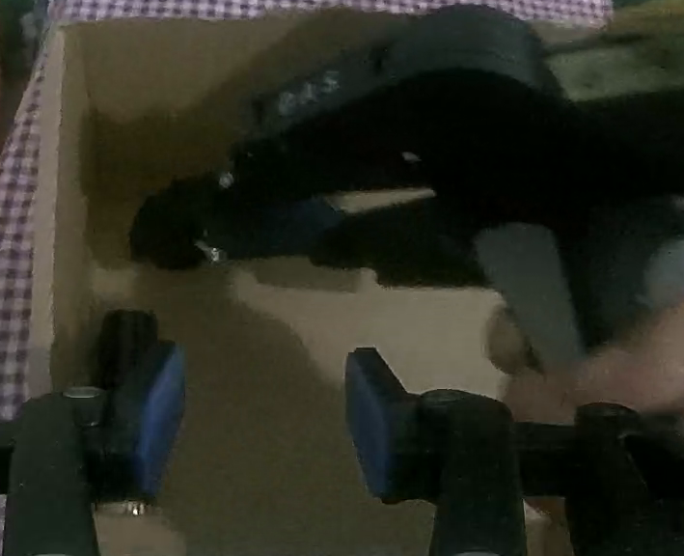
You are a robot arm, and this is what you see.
Query: At what distance from the camera does the surface at (253,289) appear? (Unit: cm)
Result: 28.9
Query: How far is it from the surface at (415,412) over to the surface at (176,90)? (Unit: cm)
Result: 17.4
Query: How far would I have to move to get from the surface at (253,289) to the surface at (182,40) in a straight line? (Unit: cm)
Result: 10.6
Query: Which one is closer to the lens, the surface at (43,171) or the surface at (176,90), in this image?
Result: surface at (43,171)
Query: Please tell me the depth of the surface at (415,412) as seen from the camera. (Unit: cm)
Result: 10.7
